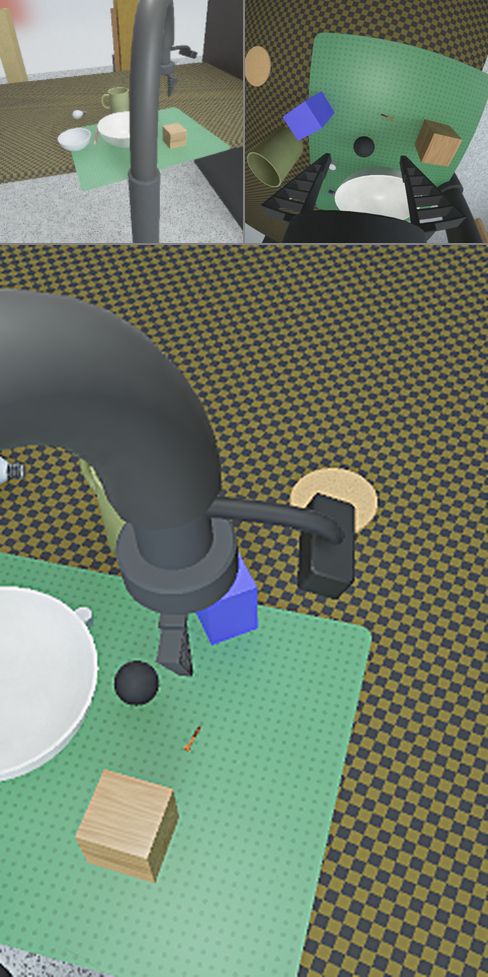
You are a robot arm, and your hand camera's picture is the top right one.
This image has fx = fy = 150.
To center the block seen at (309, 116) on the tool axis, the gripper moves 8.6 centimeters left and 1.7 centimeters up.
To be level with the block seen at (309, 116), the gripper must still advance 6.8 centimeters.
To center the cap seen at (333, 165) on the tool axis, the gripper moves 8.3 centimeters left and 12.0 centimeters down.
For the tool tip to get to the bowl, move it 0.7 centimeters right, 21.7 centimeters down and 12.1 centimeters forward.
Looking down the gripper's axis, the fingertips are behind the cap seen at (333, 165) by 11.9 centimeters.
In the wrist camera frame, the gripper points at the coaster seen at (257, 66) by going up.
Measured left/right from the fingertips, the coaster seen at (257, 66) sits 24.4 centimeters left.
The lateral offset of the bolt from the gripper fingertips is 3.1 centimeters right.
